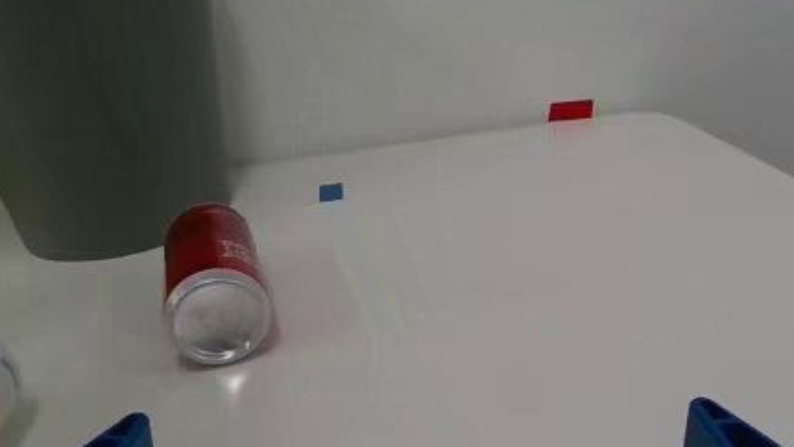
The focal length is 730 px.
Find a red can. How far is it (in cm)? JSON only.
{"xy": [215, 287], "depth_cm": 34.8}
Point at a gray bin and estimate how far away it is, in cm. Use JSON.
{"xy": [98, 95], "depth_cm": 46.4}
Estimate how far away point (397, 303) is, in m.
0.410
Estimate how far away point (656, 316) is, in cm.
37.4
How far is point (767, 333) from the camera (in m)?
0.351
